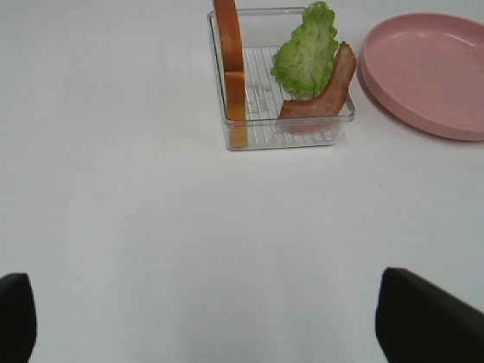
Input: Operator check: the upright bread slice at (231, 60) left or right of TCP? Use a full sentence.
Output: For alignment with the upright bread slice at (231, 60), the direction of travel is right.
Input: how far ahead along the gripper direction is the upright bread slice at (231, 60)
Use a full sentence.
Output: Depth-wise, along the approach, the upright bread slice at (231, 60) lies in front of the fingers by 29.3 centimetres.
